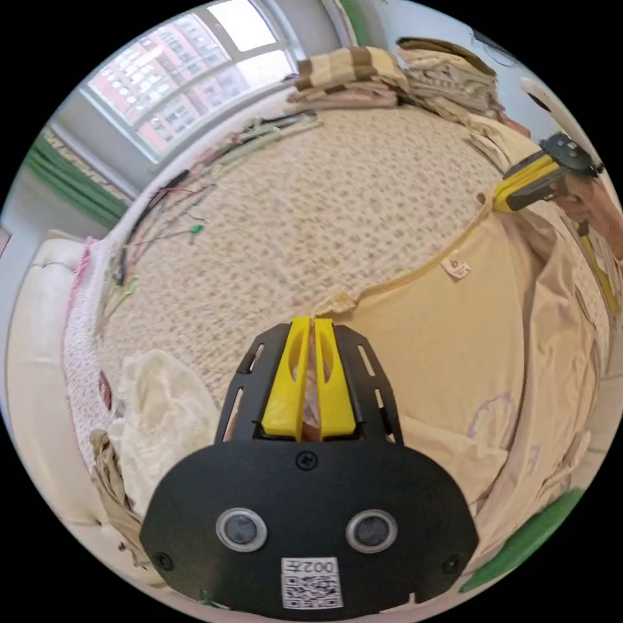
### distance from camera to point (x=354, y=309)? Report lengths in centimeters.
Estimated at 19.8 centimeters.

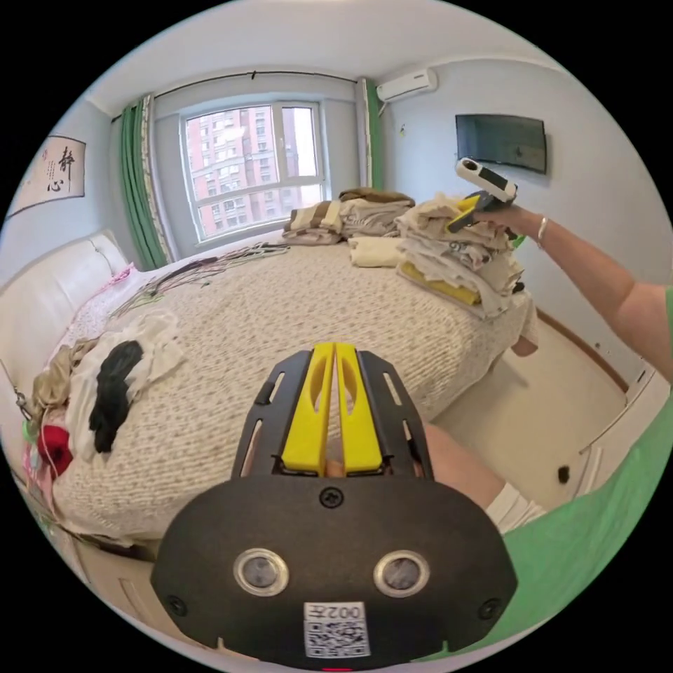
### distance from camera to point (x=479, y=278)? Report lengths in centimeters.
Estimated at 40.8 centimeters.

